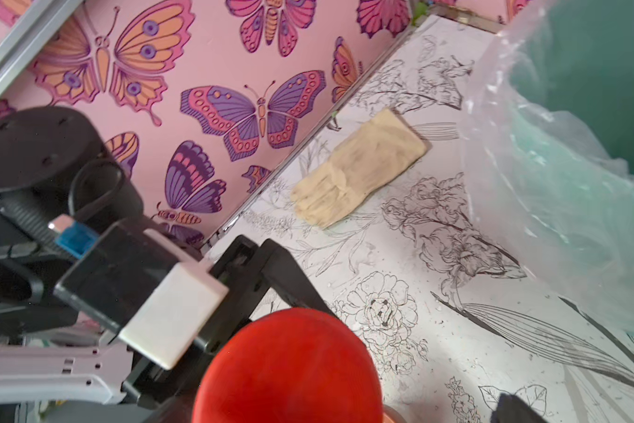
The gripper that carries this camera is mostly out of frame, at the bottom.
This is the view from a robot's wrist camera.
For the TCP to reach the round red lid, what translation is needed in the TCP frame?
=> left: 1.8 centimeters, down: 0.8 centimeters, forward: 0.4 centimeters
